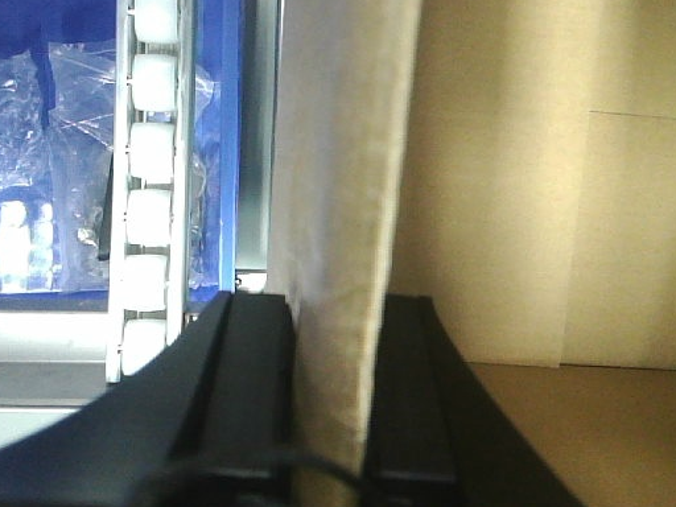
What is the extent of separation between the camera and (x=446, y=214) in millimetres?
332

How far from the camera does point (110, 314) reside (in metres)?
0.358

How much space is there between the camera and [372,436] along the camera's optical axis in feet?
0.273

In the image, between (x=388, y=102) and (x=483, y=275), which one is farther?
(x=483, y=275)

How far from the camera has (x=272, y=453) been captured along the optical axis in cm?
7.7

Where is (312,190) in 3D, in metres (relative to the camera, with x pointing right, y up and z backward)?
(-0.004, 0.009, -0.093)

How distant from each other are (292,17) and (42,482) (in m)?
0.107

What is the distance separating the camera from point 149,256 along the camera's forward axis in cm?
35.4

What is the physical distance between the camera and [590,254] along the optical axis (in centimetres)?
34.5

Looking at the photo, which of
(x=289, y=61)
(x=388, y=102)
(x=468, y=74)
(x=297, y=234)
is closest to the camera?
(x=388, y=102)

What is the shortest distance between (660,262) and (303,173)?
11.99 inches

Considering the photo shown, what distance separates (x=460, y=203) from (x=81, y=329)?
0.771 ft

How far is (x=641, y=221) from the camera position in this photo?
0.347 metres

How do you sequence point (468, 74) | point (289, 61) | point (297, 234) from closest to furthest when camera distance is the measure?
point (297, 234) < point (289, 61) < point (468, 74)

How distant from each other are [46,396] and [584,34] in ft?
1.130

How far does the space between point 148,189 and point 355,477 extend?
29.2 centimetres

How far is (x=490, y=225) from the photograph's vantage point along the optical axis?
33.4cm

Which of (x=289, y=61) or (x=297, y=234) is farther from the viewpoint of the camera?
(x=289, y=61)

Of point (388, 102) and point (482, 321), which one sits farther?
point (482, 321)

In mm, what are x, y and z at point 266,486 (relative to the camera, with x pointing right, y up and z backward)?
(-8, -25, -74)

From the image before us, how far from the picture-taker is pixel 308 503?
0.083 metres

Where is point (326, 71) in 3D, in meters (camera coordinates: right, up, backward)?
(-0.001, 0.024, -0.085)

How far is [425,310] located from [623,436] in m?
0.224
